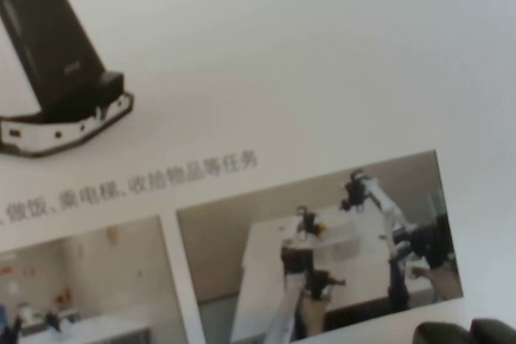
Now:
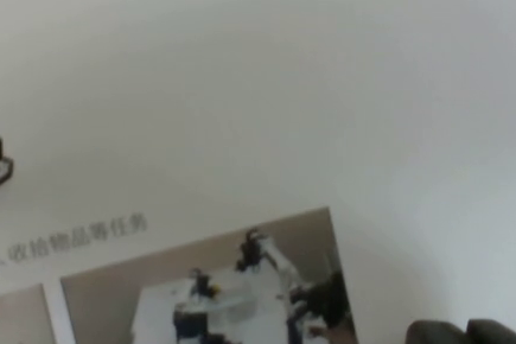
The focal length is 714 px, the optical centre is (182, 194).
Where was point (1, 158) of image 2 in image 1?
[123, 92]
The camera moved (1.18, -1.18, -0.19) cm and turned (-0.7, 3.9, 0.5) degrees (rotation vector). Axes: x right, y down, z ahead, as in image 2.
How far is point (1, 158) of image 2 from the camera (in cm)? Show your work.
Match in image 1: (123, 92)
Lens distortion: small
Without the rotation = (123, 92) rotated by (0.7, -3.9, -0.5) degrees = (73, 83)
Parallax in y = 83 - 158 = -75 px
Pixels from centre = 83 - 194 = -111 px
Depth = (focal length * move down - pixels from centre * move ahead) / parallax = (714 * (-1.18) - (-111) * (-0.19)) / (-75) = (-842.52 - 21.09) / (-75) = -863.61 / (-75) = 11.5 cm
